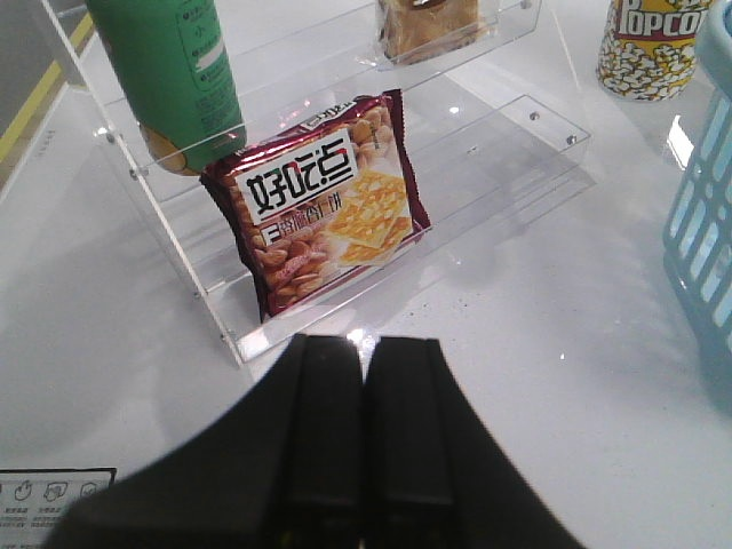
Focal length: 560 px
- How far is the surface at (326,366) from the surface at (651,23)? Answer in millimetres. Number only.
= 522
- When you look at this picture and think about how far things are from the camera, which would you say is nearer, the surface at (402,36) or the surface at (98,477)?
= surface at (98,477)
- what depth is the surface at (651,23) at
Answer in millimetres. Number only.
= 498
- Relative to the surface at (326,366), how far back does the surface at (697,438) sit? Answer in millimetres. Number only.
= 246
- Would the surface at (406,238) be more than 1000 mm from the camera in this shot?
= no
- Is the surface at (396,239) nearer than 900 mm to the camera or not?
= yes
